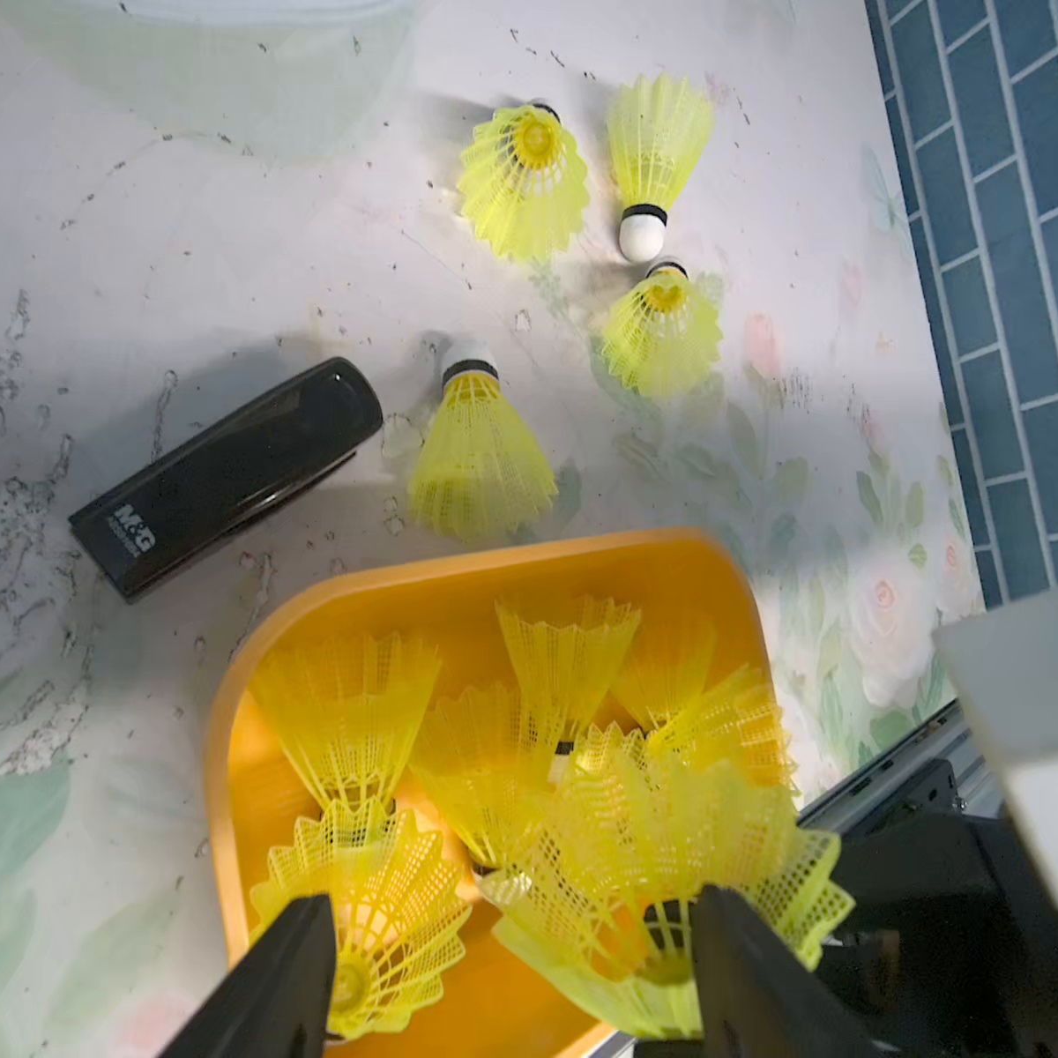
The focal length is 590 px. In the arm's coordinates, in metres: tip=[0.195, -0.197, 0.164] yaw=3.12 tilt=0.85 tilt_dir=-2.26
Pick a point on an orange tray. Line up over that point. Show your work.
Orange tray: pixel (499, 1011)
Going straight down, the gripper lands at: (302, 784)
Gap right in the image ≈ 0.074 m
Gap up in the image ≈ -0.081 m
Image right, in the arm's axes = (cos(yaw), sin(yaw)) = (cos(3.12), sin(3.12)) = (-1.000, 0.022)
Image up, in the arm's axes = (-sin(yaw), cos(yaw)) = (-0.022, -1.000)
Move = gap right × image right + gap up × image up = 0.074 × (-1.000, 0.022) + (-0.081) × (-0.022, -1.000) = (-0.072, 0.083) m
Goal = tip + move = (0.195, -0.197) + (-0.072, 0.083) = (0.123, -0.114) m
Distance to move = √((-0.072)² + 0.083²) = 0.110 m
Lined up before the move (within 0.02 m)? 0.110 ≥ 0.02, so no
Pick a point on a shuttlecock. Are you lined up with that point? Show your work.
Shuttlecock: pixel (664, 115)
Going straight down, the gripper lands at: (302, 784)
Gap right in the image ≈ 0.175 m
Gap up in the image ≈ 0.317 m
Image right, in the arm's axes = (cos(yaw), sin(yaw)) = (cos(3.12), sin(3.12)) = (-1.000, 0.022)
Image up, in the arm's axes = (-sin(yaw), cos(yaw)) = (-0.022, -1.000)
Move = gap right × image right + gap up × image up = 0.175 × (-1.000, 0.022) + 0.317 × (-0.022, -1.000) = (-0.182, -0.313) m
Goal = tip + move = (0.195, -0.197) + (-0.182, -0.313) = (0.013, -0.510) m
Distance to move = √((-0.182)² + (-0.313)²) = 0.362 m
Lined up (within 0.02 m)? 0.362 ≥ 0.02, so no
